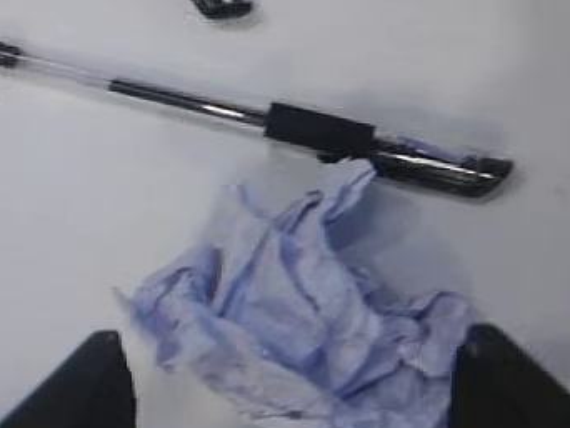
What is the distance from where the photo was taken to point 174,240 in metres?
0.231

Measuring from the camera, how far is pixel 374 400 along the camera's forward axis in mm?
193

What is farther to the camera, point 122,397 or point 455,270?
point 455,270

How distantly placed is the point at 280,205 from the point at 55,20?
0.279 ft

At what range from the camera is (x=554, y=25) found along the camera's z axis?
0.751ft

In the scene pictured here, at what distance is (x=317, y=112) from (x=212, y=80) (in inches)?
1.29

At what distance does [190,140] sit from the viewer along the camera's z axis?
23.3 cm

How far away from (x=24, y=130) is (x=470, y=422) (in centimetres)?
17.0

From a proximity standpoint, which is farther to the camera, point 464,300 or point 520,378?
point 464,300

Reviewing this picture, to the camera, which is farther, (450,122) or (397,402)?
(450,122)

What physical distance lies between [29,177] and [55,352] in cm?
5.0

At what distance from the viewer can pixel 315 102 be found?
231mm

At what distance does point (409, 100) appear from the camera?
0.230 metres

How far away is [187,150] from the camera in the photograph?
23.3 cm

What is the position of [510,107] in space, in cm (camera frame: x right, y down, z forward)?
(6.3, -3.0, 22.8)

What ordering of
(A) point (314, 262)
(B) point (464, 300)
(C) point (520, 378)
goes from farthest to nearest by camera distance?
(B) point (464, 300) → (A) point (314, 262) → (C) point (520, 378)

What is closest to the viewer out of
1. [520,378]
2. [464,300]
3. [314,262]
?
[520,378]

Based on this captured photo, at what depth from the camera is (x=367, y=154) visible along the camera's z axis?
0.222 m

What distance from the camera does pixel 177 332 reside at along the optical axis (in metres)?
0.178

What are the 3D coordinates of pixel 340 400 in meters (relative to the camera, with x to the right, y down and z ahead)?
(0.013, 0.042, 0.187)

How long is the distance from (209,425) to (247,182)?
0.223 ft

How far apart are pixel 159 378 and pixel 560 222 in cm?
11.9

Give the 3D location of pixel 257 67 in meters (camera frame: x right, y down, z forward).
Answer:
(-0.008, -0.042, 0.233)
